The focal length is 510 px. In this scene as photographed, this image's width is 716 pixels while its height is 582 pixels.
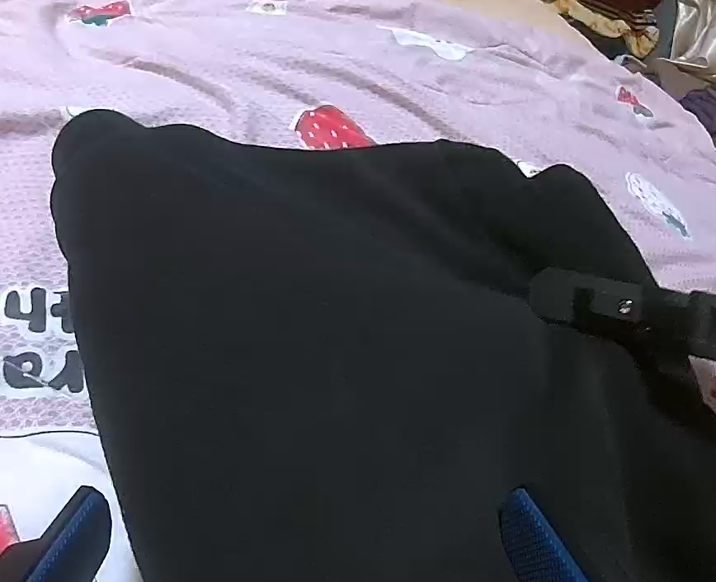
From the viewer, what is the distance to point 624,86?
22.69 inches

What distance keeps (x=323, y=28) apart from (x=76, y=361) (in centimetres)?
35.6

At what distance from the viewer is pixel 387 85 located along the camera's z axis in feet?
1.12

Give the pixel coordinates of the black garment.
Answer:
(354, 410)

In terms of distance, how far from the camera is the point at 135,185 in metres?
0.15

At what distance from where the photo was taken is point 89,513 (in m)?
0.09

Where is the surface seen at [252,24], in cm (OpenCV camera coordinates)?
(-7.9, -22.2, 37.1)

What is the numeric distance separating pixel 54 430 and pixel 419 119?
28.0 centimetres

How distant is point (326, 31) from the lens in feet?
1.28

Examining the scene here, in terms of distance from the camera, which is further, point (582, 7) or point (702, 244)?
point (582, 7)

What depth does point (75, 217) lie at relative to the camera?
14.3 cm

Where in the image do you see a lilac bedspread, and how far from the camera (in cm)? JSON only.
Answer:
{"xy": [222, 72], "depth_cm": 30.0}

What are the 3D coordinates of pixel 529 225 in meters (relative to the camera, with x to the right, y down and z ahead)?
(0.071, -0.028, 0.202)

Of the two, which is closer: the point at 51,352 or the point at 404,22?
the point at 51,352

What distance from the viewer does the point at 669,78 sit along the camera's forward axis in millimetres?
1340

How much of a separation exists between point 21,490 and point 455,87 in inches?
15.24

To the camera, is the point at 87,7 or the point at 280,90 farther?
the point at 87,7

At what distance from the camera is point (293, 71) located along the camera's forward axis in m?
0.32

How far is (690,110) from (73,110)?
1629mm
